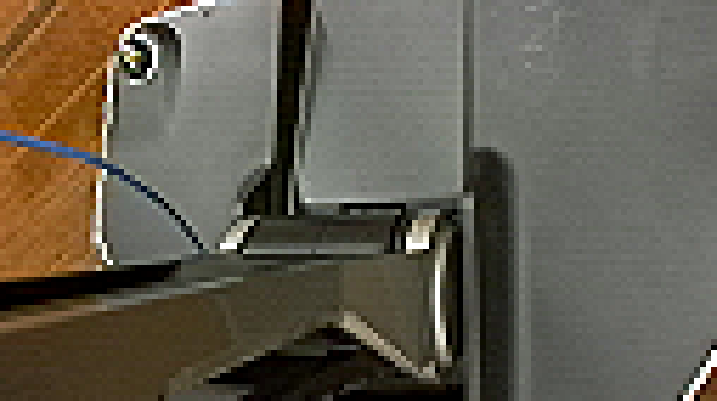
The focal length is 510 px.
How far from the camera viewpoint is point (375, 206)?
0.471 meters

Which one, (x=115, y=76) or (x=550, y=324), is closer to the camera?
(x=550, y=324)

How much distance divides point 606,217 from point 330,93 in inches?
11.29

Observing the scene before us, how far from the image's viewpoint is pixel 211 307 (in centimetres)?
16.9

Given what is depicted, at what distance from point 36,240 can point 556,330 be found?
106.3 centimetres

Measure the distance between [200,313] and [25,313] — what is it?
0.048 m

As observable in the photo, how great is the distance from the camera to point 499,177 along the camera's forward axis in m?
0.400

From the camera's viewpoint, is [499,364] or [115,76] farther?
[115,76]

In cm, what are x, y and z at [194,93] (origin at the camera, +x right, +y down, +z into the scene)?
(-16.8, -11.1, 54.8)

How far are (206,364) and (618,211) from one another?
1.052ft

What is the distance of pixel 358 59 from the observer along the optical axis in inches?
20.23

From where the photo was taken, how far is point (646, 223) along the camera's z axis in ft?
1.189

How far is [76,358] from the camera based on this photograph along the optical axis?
0.130 meters

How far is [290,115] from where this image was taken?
516 millimetres

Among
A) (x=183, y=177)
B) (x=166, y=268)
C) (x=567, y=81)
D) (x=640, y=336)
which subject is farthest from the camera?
(x=183, y=177)

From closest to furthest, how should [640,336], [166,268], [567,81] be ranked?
1. [166,268]
2. [640,336]
3. [567,81]

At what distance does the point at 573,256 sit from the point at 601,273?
0.023m

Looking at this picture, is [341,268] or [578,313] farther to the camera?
[578,313]

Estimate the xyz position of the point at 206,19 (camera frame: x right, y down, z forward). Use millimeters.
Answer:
(-158, -189, 553)

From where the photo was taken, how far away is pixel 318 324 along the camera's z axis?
0.228 meters

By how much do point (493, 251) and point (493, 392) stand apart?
0.346ft

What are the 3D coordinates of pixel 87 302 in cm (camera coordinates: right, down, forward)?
(-7.1, 2.7, 13.9)

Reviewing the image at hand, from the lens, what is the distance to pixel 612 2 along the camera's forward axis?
0.390 metres
